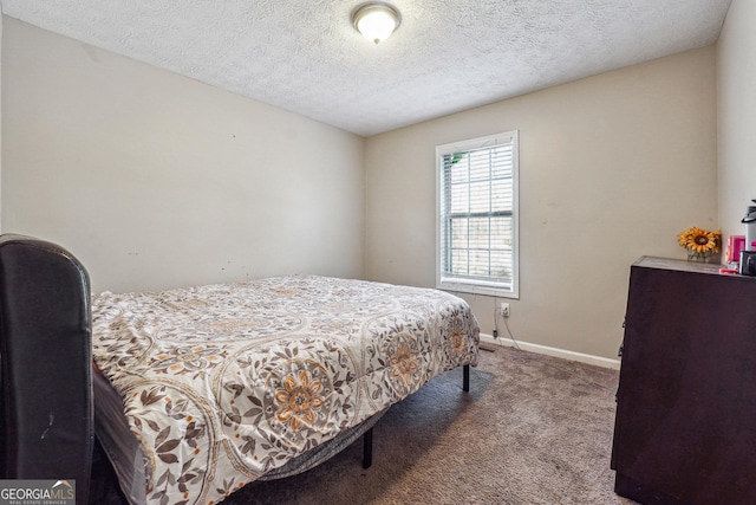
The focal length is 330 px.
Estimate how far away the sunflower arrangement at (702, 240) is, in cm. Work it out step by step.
Endpoints: (677, 242), (721, 242)
Physical span ≈ 29.6 cm
Span in pixels = 721 - 677 = 44 px
Distance = focal length * physical span / span in pixels = 330 * 29.6 / 44 = 222.0 cm
